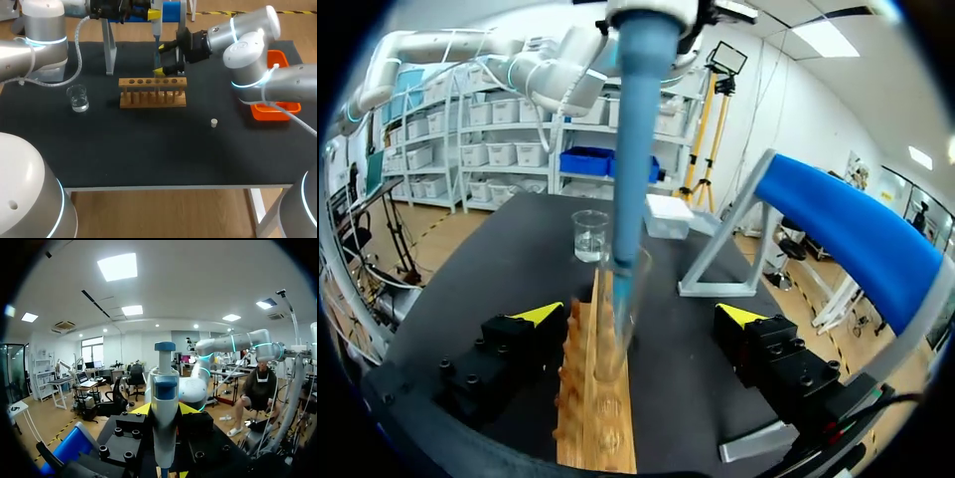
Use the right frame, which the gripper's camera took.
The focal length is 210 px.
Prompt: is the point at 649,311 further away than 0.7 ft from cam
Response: Yes

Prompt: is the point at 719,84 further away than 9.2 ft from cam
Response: No

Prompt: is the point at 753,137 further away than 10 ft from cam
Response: No

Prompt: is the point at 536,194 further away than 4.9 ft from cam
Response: No

